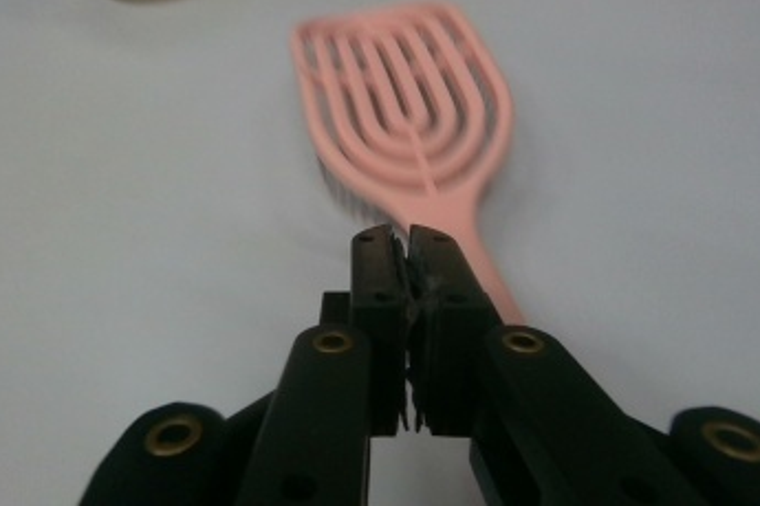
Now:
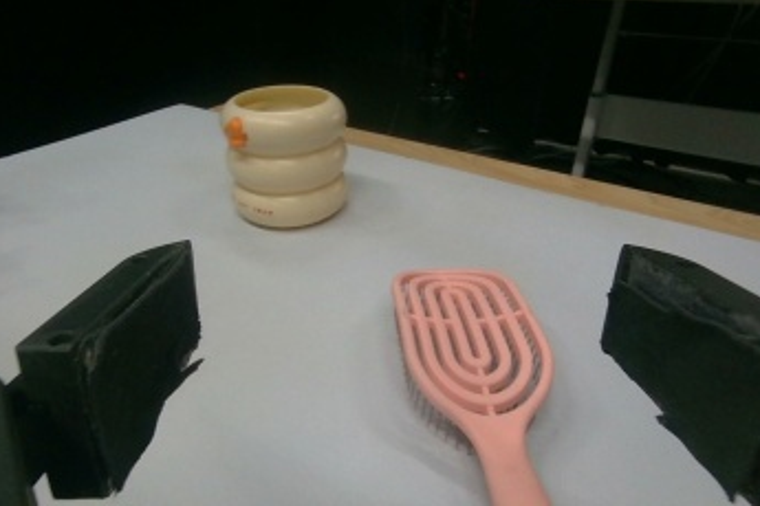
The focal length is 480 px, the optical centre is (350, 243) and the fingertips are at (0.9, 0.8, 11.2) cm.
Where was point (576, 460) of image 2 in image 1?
[539, 231]
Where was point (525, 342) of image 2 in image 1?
[474, 87]
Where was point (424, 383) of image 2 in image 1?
[335, 164]
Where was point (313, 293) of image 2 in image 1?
[201, 73]
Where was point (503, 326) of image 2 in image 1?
[444, 72]
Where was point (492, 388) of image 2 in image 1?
[430, 155]
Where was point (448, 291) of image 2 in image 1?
[369, 39]
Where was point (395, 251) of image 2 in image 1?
[307, 1]
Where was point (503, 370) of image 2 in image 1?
[445, 130]
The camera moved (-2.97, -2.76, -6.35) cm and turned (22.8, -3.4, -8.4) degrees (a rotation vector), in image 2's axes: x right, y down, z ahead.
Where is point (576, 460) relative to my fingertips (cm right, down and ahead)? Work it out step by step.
Same point in image 1: (539, 231)
Lens distortion: small
Without the rotation = (539, 231) rotated by (-22.8, 3.4, 8.4) degrees = (576, 467)
Shift in y = 467 − 460 = 7 px, too small to triangulate
Estimated depth ≈ 21.8 cm
Right of the camera ≈ 10.4 cm
Down from the camera ≈ 10.0 cm
From the fingertips = (right, down, depth) − fingertips = (10.4, 10.0, 21.8) − (0.9, 0.8, 11.2) = (9.5, 9.2, 10.6) cm
Between the fingers? no
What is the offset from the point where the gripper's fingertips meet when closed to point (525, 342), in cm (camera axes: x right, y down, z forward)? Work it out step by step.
Same point in image 1: (474, 87)
Lens distortion: small
Without the rotation = (474, 87) rotated by (-22.8, 3.4, 8.4) degrees = (507, 303)
Shift in y = 303 − 342 = -39 px
Pixels from centre = 303 − 243 = 60 px
Depth = (focal length × move down − pixels from centre × move ahead) ÷ shift = (480 × (-2.76) − 60 × (-6.35)) ÷ (-39) = (-1324.8 − (-381)) ÷ (-39) = -943.8 ÷ (-39) = 24.2 cm
Right of the camera = (x − centre x) × depth ÷ focal length = (525 − 350) × 24.2 ÷ 480 = 8.8 cm
Down from the camera = (y − centre y) × depth ÷ focal length = (342 − 243) × 24.2 ÷ 480 = 5.0 cm
From the fingertips = (right, down, depth) − fingertips = (8.8, 5.0, 24.2) − (0.9, 0.8, 11.2) = (7.9, 4.2, 13.0) cm
Between the fingers? no
